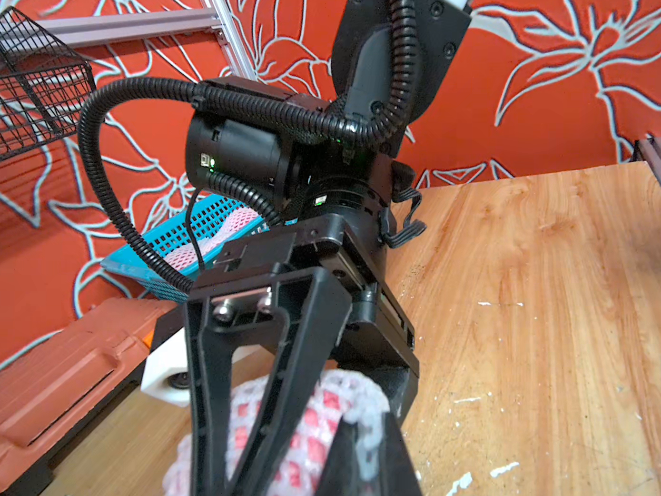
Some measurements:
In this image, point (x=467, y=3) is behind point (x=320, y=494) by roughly 2.8 inches.
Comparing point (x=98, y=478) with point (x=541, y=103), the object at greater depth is point (x=541, y=103).
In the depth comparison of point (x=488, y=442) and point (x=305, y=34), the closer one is point (x=488, y=442).
